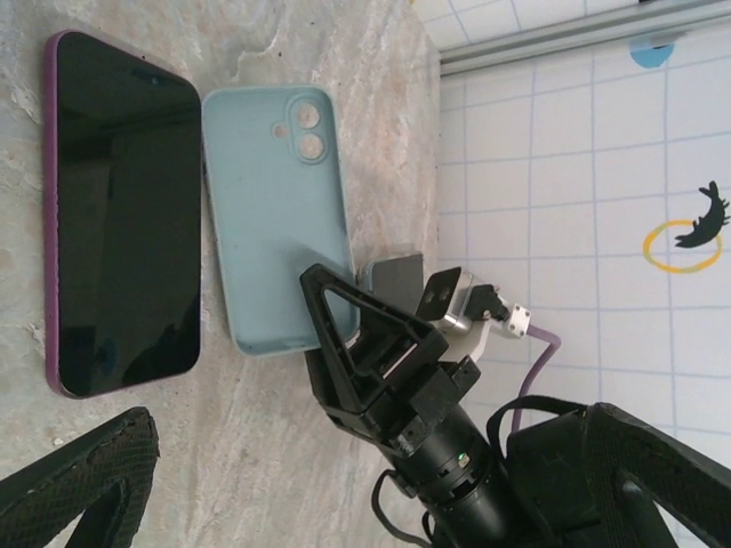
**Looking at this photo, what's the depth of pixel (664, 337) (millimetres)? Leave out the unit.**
553

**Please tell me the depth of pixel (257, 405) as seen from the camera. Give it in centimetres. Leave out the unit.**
28.3

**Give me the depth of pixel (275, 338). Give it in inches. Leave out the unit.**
10.2

